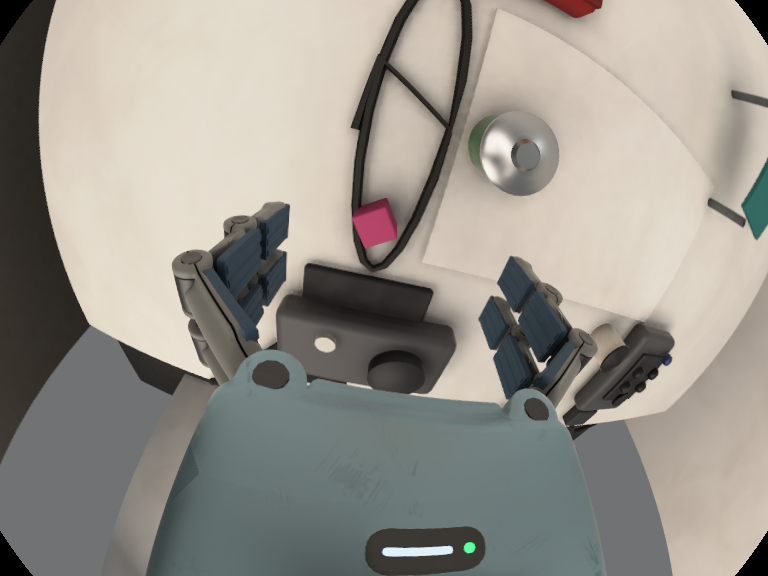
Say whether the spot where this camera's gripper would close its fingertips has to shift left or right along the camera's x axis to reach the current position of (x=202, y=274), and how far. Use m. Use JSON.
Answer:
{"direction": "left", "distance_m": 0.061}

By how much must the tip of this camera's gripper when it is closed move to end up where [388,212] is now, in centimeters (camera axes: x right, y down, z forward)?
(-0.2, -5.4, 8.6)

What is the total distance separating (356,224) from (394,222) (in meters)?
0.04

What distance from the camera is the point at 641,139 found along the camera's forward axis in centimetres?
18.1

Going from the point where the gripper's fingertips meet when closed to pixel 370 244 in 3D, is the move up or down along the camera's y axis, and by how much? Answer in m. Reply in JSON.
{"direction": "up", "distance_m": 0.028}

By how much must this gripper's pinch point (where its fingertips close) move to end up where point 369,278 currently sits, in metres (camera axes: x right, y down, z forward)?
(-0.022, 0.001, 0.152)

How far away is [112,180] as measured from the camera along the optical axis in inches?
9.12

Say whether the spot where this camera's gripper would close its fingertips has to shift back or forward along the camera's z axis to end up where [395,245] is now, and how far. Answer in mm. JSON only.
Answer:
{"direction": "forward", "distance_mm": 131}

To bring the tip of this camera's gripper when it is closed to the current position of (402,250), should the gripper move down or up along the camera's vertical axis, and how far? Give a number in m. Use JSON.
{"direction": "up", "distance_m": 0.027}

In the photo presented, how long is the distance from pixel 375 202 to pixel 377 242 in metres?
0.04

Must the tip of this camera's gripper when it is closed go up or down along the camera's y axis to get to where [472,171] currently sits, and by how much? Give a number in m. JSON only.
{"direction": "up", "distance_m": 0.098}

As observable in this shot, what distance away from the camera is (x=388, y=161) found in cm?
23.7

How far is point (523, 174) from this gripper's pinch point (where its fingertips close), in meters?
0.13

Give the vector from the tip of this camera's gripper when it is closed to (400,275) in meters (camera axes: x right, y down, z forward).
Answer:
(0.013, -0.002, 0.159)

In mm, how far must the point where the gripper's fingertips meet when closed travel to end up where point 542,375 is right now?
97

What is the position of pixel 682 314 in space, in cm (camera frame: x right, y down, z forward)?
(62.7, 5.6, 32.5)

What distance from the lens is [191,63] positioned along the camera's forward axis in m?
0.17

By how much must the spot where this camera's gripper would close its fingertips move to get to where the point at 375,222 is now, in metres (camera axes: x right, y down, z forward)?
(-0.014, -0.046, 0.090)

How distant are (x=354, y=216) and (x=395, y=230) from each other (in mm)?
39

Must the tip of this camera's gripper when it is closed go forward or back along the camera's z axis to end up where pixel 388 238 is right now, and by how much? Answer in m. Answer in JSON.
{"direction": "forward", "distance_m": 0.099}
